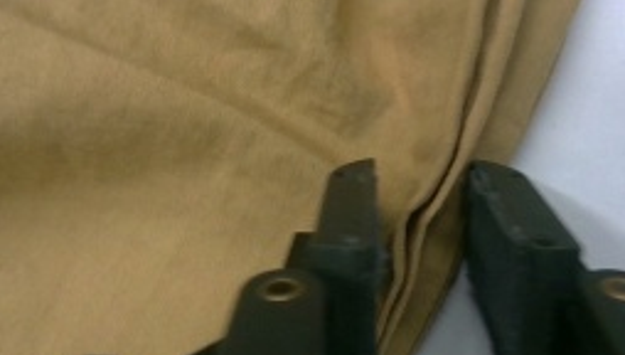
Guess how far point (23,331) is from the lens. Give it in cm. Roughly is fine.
about 11 cm
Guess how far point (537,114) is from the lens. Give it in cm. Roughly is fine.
about 10 cm
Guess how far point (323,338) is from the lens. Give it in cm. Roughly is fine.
about 6 cm
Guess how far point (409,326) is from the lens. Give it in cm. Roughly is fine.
about 9 cm
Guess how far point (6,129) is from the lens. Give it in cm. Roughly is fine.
about 13 cm
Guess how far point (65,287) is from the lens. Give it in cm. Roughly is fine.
about 12 cm
